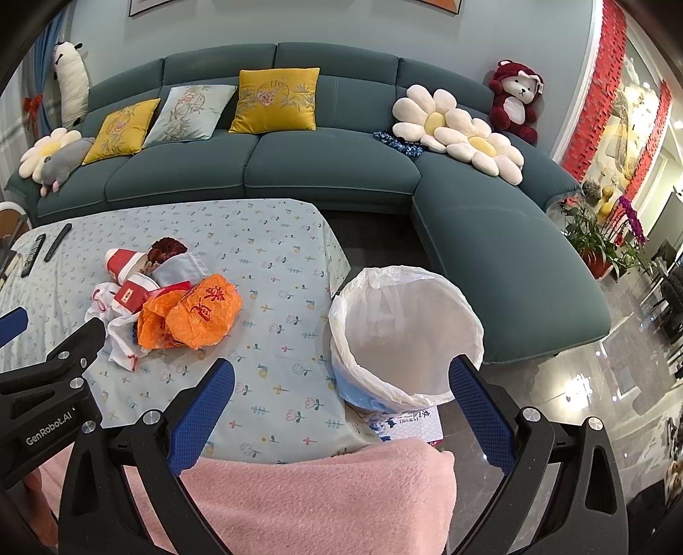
Q1. In terms of depth, which comes first from the camera: the spot at pixel (281, 137) or the spot at pixel (309, 453)? Reply in plain English.
A1. That's the spot at pixel (309, 453).

Q2. In terms of depth, which comes first from the camera: the spot at pixel (395, 372) or the spot at pixel (249, 492)? Reply in plain English.
A2. That's the spot at pixel (249, 492).

Q3. In terms of depth, which comes first from the camera: the spot at pixel (228, 122) or the spot at pixel (359, 403)? Reply in plain English.
A3. That's the spot at pixel (359, 403).

Q4. does the spot at pixel (433, 95) exceed 500 millimeters in distance from the camera
Return a boolean.
A4. true

Q5. Can you estimate how far the spot at pixel (281, 137) is from the spot at pixel (359, 403)? Reply in plain English.
A5. It's about 1123 millimeters.

